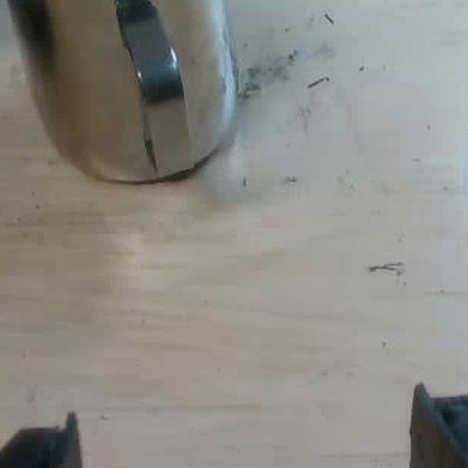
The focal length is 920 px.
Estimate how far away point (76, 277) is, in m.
0.33
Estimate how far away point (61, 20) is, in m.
0.29
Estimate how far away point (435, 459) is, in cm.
11.6
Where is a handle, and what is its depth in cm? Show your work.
Location: (141, 26)
Endpoints: (139, 83), (180, 74)
Size in pixels = sqrt((180 - 139)**2 + (83 - 74)**2) = 42 px
Real size ~ 1.3 cm
Distance = focal length * real size / size in pixels = 920 * 1.3 / 42 = 28.5 cm
